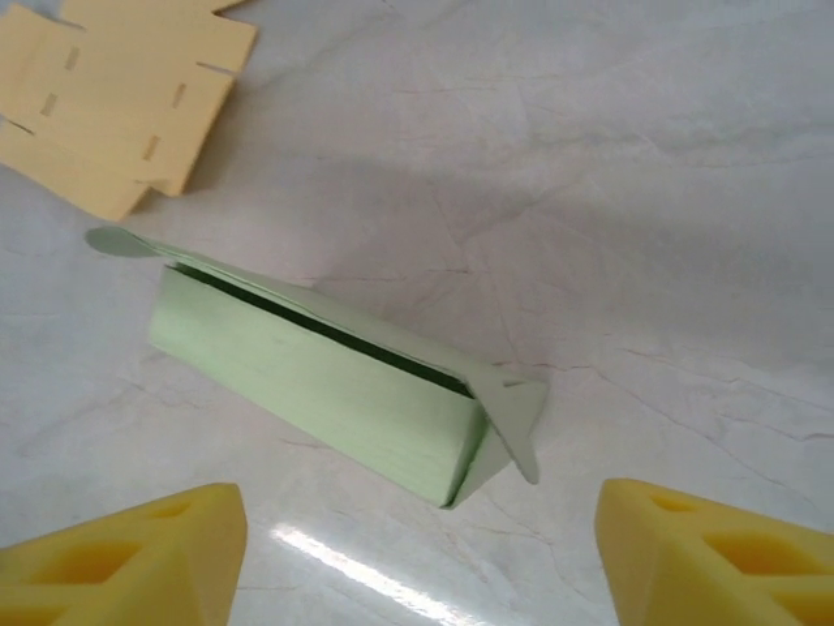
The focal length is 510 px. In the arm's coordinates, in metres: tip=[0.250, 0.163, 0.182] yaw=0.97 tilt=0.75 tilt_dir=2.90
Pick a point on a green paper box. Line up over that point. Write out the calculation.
Green paper box: pixel (435, 417)
Where the gripper would land: (530, 462)
Error right in the picture ≈ -0.017 m
Error up in the picture ≈ 0.018 m
Picture right, in the arm's axes = (cos(yaw), sin(yaw)) = (cos(0.97), sin(0.97)) = (0.565, 0.825)
Picture up, in the arm's axes = (-sin(yaw), cos(yaw)) = (-0.825, 0.565)
Move = error right · picture right + error up · picture up = -0.017 · (0.565, 0.825) + 0.018 · (-0.825, 0.565) = (-0.024, -0.004) m
Target = tip + move = (0.250, 0.163) + (-0.024, -0.004) = (0.226, 0.159) m
Distance to move = √((-0.024)² + (-0.004)²) = 0.024 m
Lined up before moving (within 0.02 m)? 0.024 ≥ 0.02, so no
